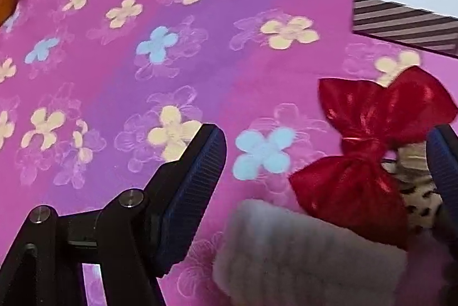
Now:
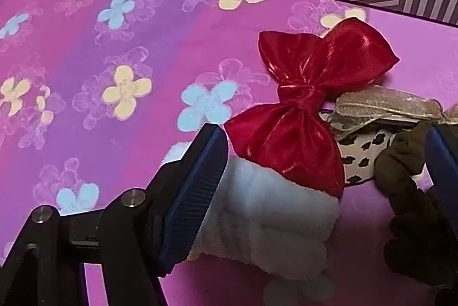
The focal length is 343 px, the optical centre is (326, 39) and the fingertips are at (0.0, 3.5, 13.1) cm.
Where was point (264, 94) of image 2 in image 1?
[323, 143]
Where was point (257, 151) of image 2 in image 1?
[323, 205]
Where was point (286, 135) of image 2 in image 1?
[352, 189]
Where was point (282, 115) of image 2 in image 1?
[347, 168]
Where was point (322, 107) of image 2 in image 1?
[384, 157]
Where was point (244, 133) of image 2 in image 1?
[307, 185]
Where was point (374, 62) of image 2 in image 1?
[437, 113]
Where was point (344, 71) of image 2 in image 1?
[407, 123]
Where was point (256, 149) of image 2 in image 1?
[322, 203]
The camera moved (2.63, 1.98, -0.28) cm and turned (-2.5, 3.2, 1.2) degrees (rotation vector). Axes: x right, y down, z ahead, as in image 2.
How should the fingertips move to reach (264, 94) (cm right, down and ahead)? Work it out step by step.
Match in image 1: (323, 143)
Lens distortion: small
Corrected for the turn = (323, 143) rotated by (2.5, -3.2, -1.2) degrees = (306, 127)
Disparity in x = 306 - 264 = 42 px
Pixels from centre = 306 - 326 = -20 px
Depth = (focal length × move right - pixels from centre × move ahead) / disparity = (343 × 2.63 - (-20) × (-0.28)) / 42 = (902.09 - 5.6) / 42 = 896.49 / 42 = 21.3 cm
Right of the camera = (x - centre x) × depth / focal length = (264 - 326) × 21.3 / 343 = -3.9 cm
Down from the camera = (y - centre y) × depth / focal length = (94 - 39) × 21.3 / 343 = 3.4 cm
Offset = (right, down, depth) - fingertips = (-3.9, 3.4, 21.3) - (0.0, 3.5, 13.1) = (-3.9, -0.1, 8.2) cm
Between the fingers? no
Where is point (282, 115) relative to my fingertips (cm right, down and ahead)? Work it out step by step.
Match in image 1: (347, 168)
Lens distortion: small
Corrected for the turn = (347, 168) rotated by (2.5, -3.2, -1.2) degrees = (330, 151)
Disparity in x = 330 - 282 = 48 px
Pixels from centre = 330 - 326 = 4 px
Depth = (focal length × move right - pixels from centre × move ahead) / disparity = (343 × 2.63 - 4 × (-0.28)) / 48 = (902.09 - (-1.12)) / 48 = 903.21 / 48 = 18.8 cm
Right of the camera = (x - centre x) × depth / focal length = (282 - 326) × 18.8 / 343 = -2.4 cm
Down from the camera = (y - centre y) × depth / focal length = (115 - 39) × 18.8 / 343 = 4.2 cm
Offset = (right, down, depth) - fingertips = (-2.4, 4.2, 18.8) - (0.0, 3.5, 13.1) = (-2.4, 0.7, 5.7) cm
Between the fingers? no
